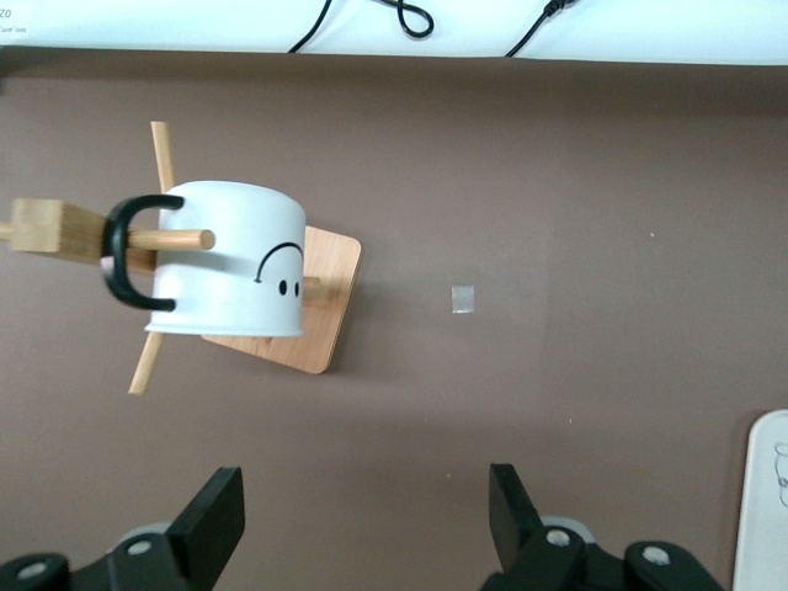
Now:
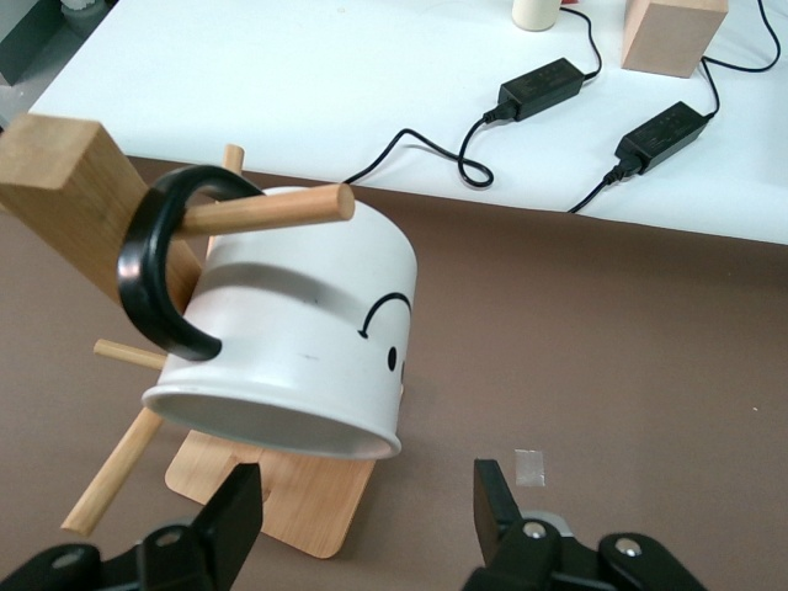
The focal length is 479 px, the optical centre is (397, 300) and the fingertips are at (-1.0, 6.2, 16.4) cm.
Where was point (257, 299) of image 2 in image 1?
[189, 272]
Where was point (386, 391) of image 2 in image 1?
[281, 307]
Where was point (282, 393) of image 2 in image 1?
[216, 327]
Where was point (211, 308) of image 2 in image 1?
[166, 277]
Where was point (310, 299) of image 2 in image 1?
[219, 268]
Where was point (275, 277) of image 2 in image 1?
[196, 257]
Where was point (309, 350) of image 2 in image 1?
[225, 299]
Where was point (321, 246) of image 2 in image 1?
[220, 229]
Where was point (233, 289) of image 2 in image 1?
[175, 266]
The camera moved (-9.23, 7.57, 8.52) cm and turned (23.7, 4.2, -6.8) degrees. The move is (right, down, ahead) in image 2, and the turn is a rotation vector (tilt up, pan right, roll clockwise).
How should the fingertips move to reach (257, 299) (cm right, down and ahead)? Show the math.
Same point in image 1: (189, 272)
Lens distortion: small
With the camera's turn undone = (189, 272) rotated by (-23.7, -4.2, 6.8) degrees = (126, 450)
Shift in y = 450 - 299 = 151 px
Pixels from centre = 450 - 300 = 150 px
Depth = (focal length * move down - pixels from centre * move ahead) / shift = (479 * 7.57 - 150 * 8.52) / 151 = (3626.03 - 1278) / 151 = 2348.03 / 151 = 15.5 cm
Right of the camera = (x - centre x) * depth / focal length = (257 - 397) * 15.5 / 479 = -4.5 cm
Down from the camera = (y - centre y) * depth / focal length = (299 - 300) * 15.5 / 479 = 0.0 cm
From the fingertips = (right, down, depth) - fingertips = (-4.5, 0.0, 15.5) - (-1.0, 6.2, 16.4) = (-3.5, -6.2, -0.9) cm
Would the fingertips close on that exact spot? no
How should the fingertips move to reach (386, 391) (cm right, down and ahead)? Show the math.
Same point in image 1: (281, 307)
Lens distortion: small
With the camera's turn undone = (281, 307) rotated by (-23.7, -4.2, 6.8) degrees = (217, 502)
Shift in x = 217 - 386 = -169 px
Pixels from centre = 217 - 397 = -180 px
Depth = (focal length * move right - pixels from centre * move ahead) / shift = (479 * (-9.23) - (-180) * 8.52) / (-169) = (-4421.17 - (-1533.6)) / (-169) = -2887.57 / (-169) = 17.1 cm
Right of the camera = (x - centre x) * depth / focal length = (386 - 397) * 17.1 / 479 = -0.4 cm
Down from the camera = (y - centre y) * depth / focal length = (391 - 300) * 17.1 / 479 = 3.2 cm
From the fingertips = (right, down, depth) - fingertips = (-0.4, 3.2, 17.1) - (-1.0, 6.2, 16.4) = (0.6, -3.0, 0.7) cm
Would the fingertips close on that exact spot? no
